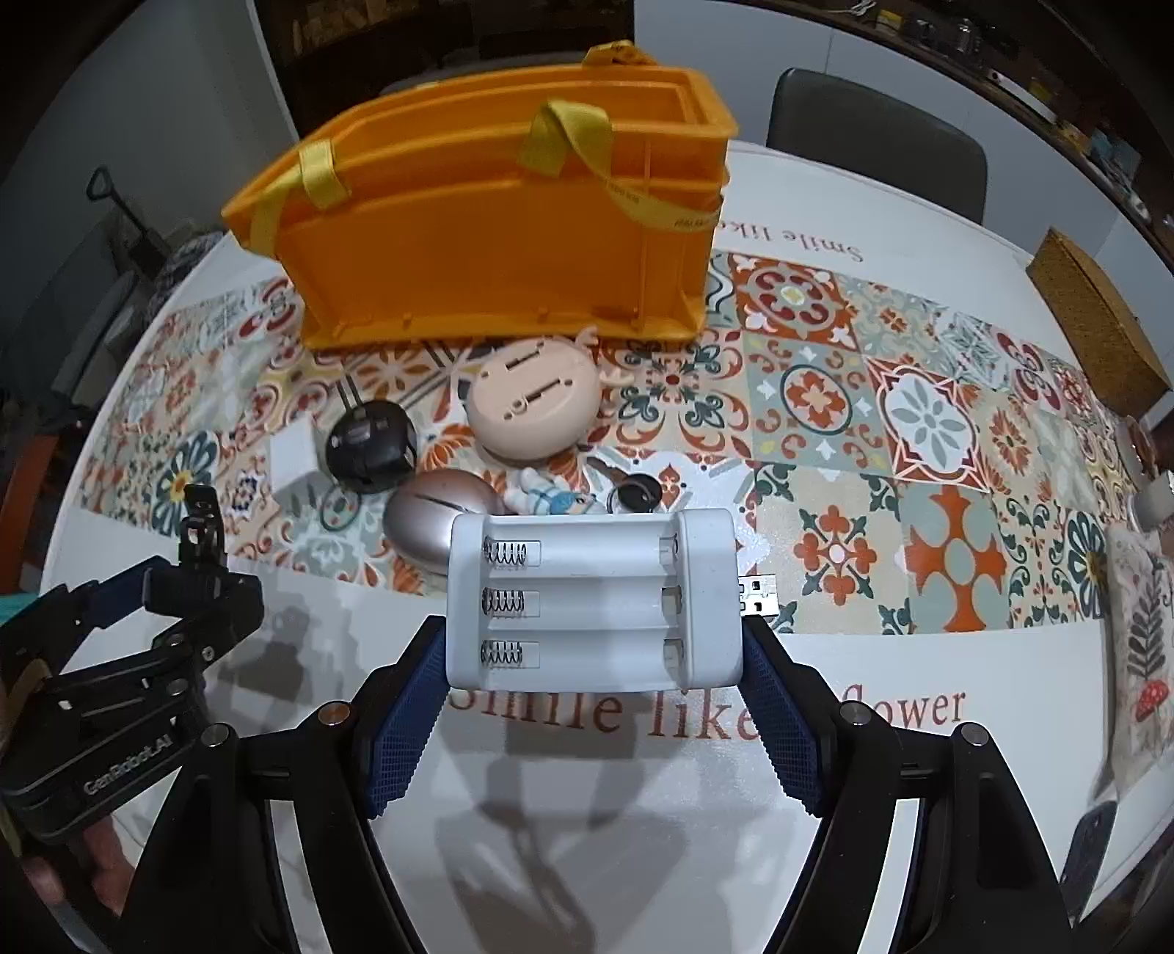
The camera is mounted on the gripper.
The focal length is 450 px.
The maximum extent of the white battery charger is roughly 0.072 m.
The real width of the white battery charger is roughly 0.046 m.
